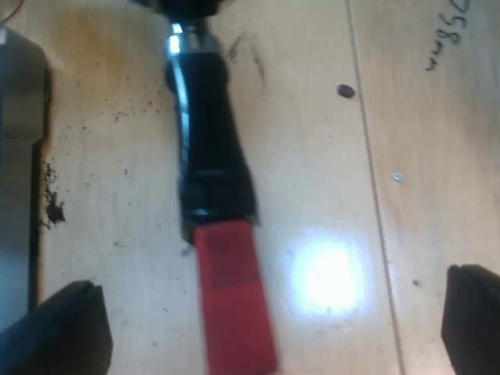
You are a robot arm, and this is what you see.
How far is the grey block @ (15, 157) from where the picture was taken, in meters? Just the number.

0.317

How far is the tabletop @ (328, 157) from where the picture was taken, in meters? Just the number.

0.334

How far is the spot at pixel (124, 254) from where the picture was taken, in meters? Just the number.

0.333

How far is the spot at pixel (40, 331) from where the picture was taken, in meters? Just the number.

0.090

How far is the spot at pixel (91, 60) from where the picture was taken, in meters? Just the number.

0.377

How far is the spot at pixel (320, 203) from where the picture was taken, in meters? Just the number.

0.326

